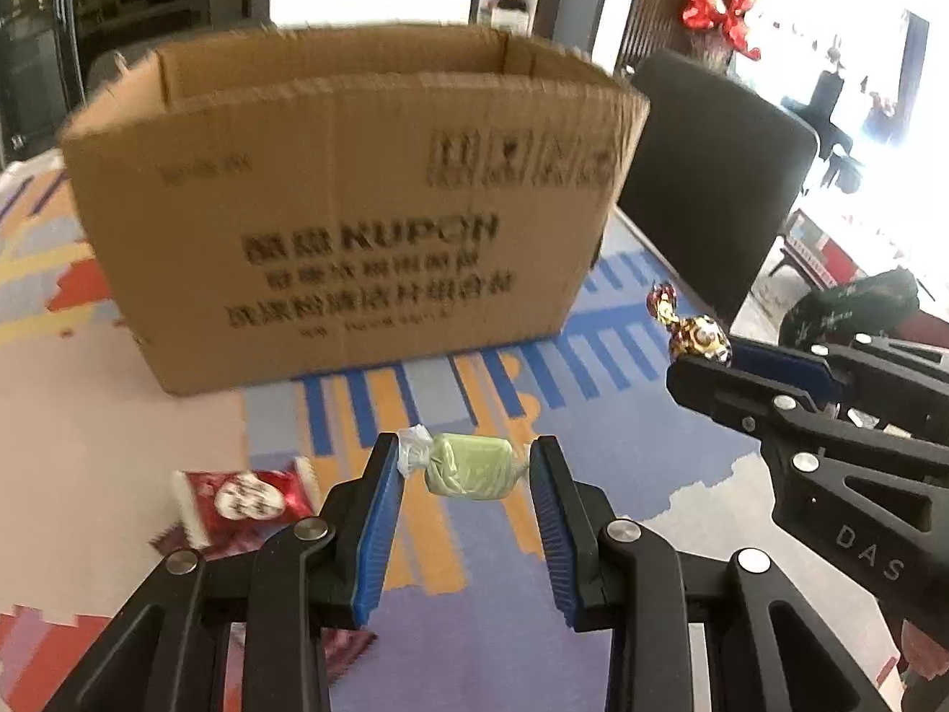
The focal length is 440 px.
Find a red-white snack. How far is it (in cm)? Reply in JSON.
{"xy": [221, 505], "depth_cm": 15.0}
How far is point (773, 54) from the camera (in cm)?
211.0
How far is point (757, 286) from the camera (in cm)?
166.9
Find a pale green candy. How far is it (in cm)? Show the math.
Pixel: (469, 465)
Endpoints: (471, 497), (477, 436)
Apparent span = √((477 - 471)² + (497 - 436)²) = 61 px
Physical span ≈ 1.8 cm
Depth = focal length · physical span / apparent span = 440 · 1.8 / 61 = 13.0 cm
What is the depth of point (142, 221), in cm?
12.7
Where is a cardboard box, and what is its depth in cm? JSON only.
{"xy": [317, 198], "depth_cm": 14.9}
